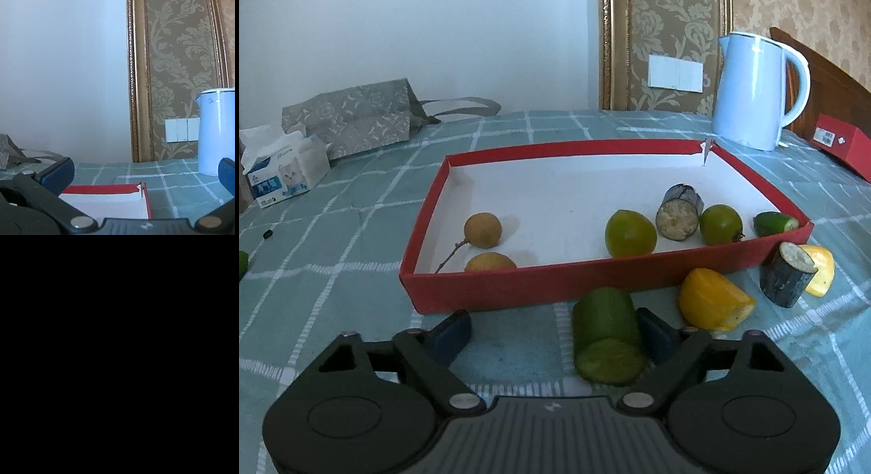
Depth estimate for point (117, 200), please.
I'd say 40.0 cm.
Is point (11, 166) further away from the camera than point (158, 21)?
No
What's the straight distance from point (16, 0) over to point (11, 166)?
84.7 cm or so.
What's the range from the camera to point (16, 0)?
Estimated at 96.0 cm.
